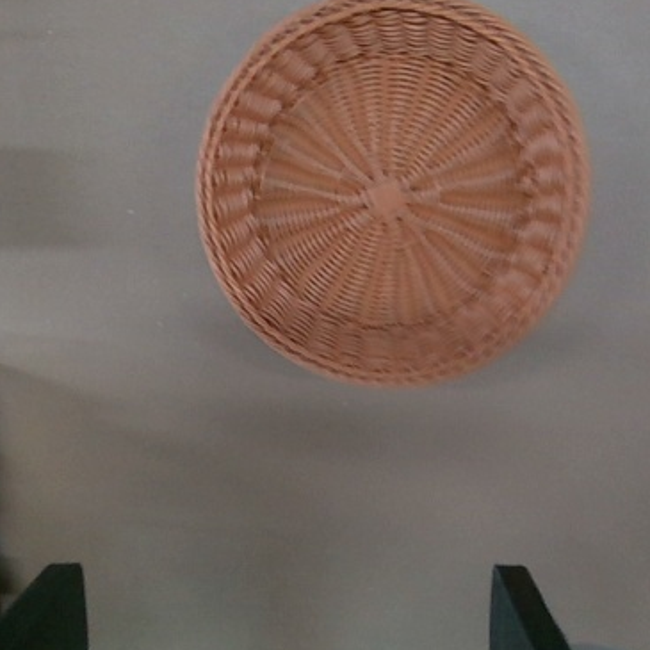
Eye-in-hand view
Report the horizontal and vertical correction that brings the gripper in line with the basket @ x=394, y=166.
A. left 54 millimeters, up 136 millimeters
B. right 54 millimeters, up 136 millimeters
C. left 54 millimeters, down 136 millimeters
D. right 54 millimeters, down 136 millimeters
B.
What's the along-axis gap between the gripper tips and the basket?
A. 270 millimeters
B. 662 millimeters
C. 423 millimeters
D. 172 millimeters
C.
